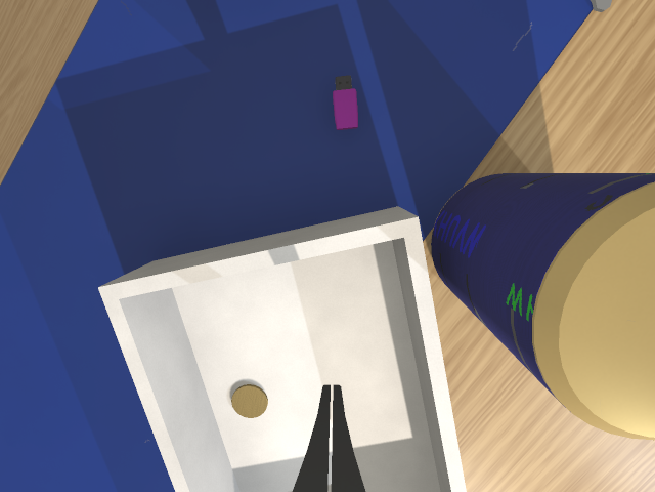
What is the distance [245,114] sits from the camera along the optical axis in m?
0.183

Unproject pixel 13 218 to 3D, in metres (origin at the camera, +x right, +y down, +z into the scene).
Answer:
(-0.182, -0.016, 0.198)

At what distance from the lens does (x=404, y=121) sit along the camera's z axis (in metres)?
0.182

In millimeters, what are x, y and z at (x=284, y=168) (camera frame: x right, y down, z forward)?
(-24, -43, 188)

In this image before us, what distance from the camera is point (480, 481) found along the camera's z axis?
0.743 feet

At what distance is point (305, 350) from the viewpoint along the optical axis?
0.207 m

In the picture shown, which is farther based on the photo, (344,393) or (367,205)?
(344,393)

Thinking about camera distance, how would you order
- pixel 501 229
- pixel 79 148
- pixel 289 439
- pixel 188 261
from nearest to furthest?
pixel 501 229 < pixel 188 261 < pixel 79 148 < pixel 289 439

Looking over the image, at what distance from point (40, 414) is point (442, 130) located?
307mm

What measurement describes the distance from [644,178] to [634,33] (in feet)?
0.457

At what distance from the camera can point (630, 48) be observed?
6.75 inches

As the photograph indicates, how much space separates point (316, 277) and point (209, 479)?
0.131m

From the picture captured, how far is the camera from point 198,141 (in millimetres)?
187

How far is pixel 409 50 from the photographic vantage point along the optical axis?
175mm

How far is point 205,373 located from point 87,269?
94 mm

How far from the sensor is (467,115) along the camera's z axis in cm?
18.0

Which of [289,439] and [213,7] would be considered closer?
[213,7]
